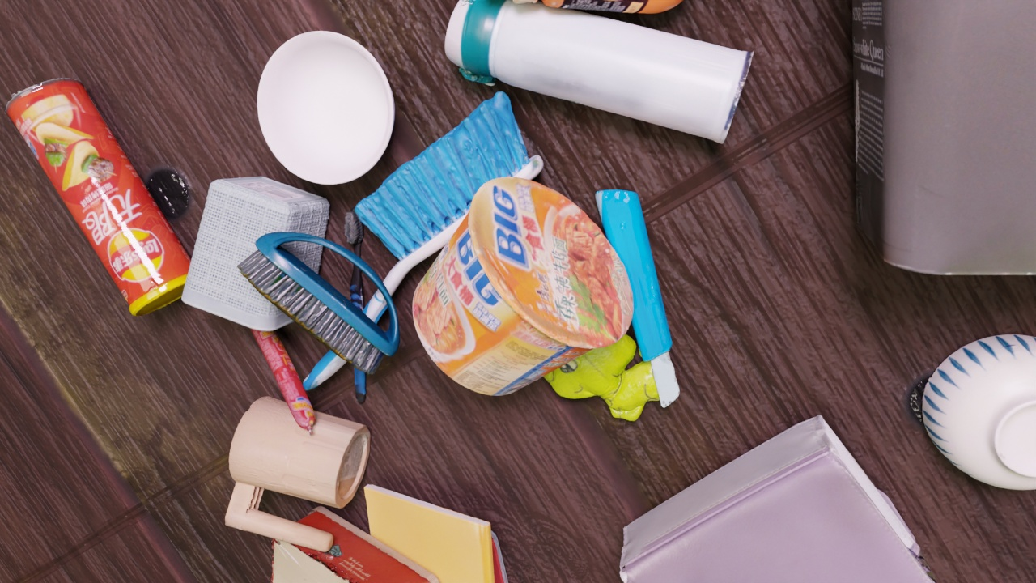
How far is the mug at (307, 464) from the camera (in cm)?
69.5
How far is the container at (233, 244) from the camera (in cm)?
65.5
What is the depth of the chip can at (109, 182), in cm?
69.0
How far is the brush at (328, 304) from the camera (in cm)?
60.1
